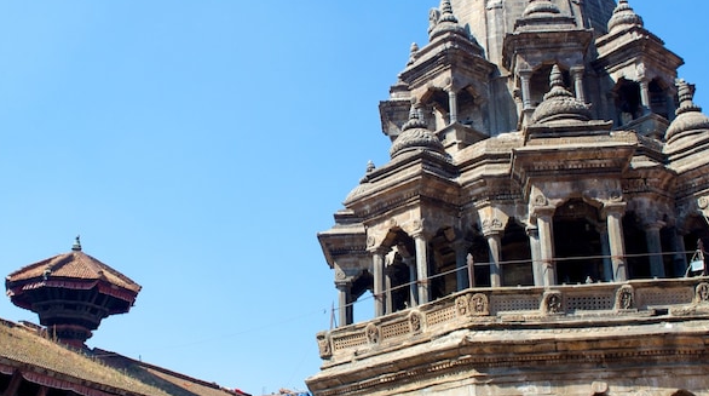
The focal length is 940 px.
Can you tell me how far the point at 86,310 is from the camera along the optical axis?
3835 centimetres

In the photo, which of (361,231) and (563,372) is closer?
(563,372)

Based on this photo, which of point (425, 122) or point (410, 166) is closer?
point (410, 166)

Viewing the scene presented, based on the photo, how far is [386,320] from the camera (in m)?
22.3

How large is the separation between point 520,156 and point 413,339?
505cm

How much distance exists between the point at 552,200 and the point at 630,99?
8.41m

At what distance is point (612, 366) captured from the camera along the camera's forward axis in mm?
19761

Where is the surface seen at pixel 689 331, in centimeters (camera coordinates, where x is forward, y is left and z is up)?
(1944, -677, -269)

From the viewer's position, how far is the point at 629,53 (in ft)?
92.8

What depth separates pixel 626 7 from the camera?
2945 centimetres

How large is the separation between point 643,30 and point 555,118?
6876 millimetres

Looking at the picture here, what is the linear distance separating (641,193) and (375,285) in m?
7.06

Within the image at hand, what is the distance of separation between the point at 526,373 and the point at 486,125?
10730 mm

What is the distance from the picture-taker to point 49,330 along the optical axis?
124 ft

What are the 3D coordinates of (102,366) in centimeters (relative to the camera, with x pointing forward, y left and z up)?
(3387, 918, -612)

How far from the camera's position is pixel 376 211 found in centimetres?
2433

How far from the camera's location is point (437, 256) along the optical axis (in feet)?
85.7

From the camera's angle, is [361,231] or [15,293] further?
[15,293]

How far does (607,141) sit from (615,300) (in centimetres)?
413

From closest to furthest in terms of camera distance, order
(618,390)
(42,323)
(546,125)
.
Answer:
(618,390) < (546,125) < (42,323)

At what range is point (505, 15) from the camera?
100.0 ft

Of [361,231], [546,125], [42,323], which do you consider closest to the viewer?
[546,125]

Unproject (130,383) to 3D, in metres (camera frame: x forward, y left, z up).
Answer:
(33.15, 7.98, -6.58)
